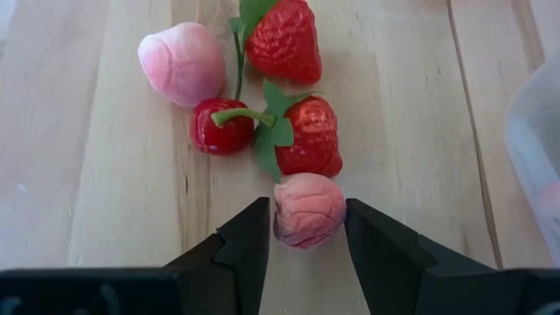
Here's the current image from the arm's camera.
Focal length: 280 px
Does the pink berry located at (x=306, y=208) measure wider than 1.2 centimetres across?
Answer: yes
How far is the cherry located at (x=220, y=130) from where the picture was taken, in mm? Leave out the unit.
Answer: 103
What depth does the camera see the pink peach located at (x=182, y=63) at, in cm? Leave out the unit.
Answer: 10
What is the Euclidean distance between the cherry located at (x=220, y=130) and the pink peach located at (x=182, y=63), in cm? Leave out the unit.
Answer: 3
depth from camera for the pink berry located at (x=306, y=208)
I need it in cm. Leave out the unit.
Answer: 10
